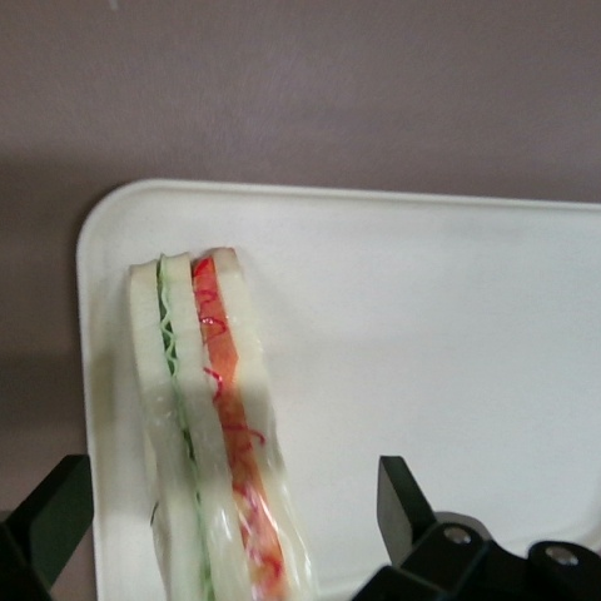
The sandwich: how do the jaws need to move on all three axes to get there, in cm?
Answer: 1.2 cm left, 0.6 cm up, 1.4 cm forward
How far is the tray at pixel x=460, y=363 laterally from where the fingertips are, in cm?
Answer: 12.4 cm right
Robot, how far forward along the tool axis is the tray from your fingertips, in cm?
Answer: 12.8 cm
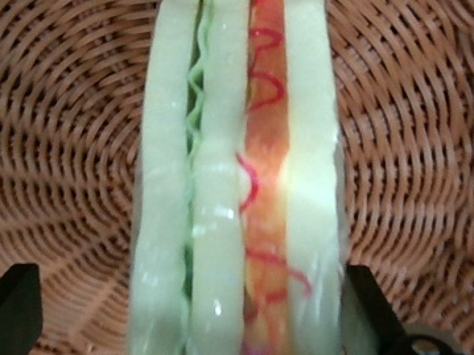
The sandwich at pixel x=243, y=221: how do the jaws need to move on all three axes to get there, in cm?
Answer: 1.4 cm right, 3.2 cm up, 3.5 cm back
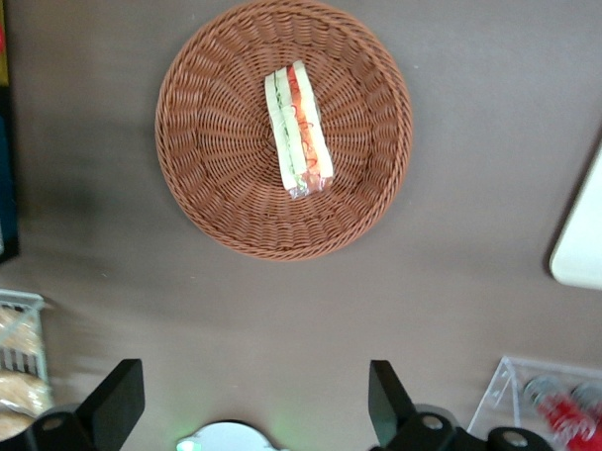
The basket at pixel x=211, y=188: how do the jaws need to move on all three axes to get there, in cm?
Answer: 8.7 cm left, 6.5 cm up, 35.9 cm forward
